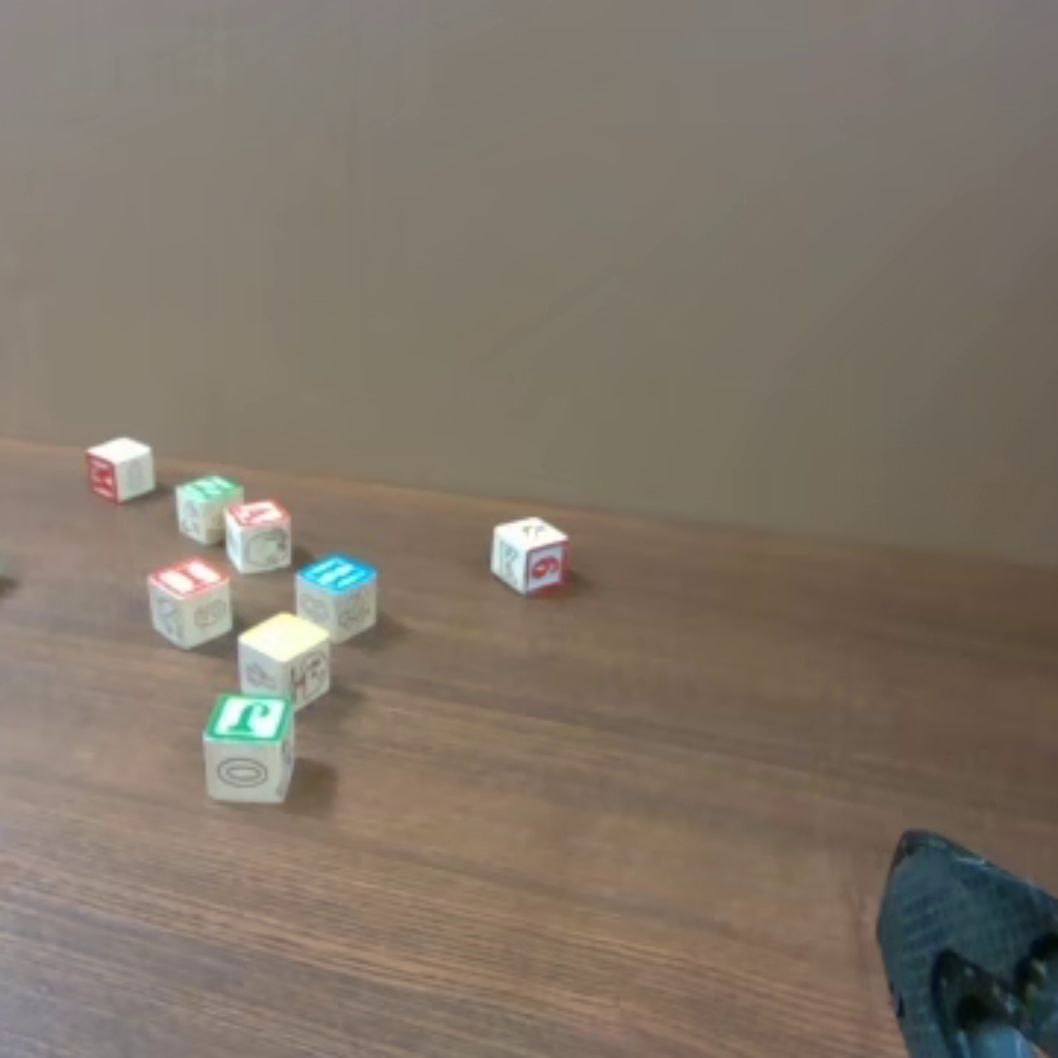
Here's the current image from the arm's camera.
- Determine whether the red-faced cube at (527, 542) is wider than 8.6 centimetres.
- No.
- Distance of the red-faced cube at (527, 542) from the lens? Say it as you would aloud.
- Fifty-two centimetres.
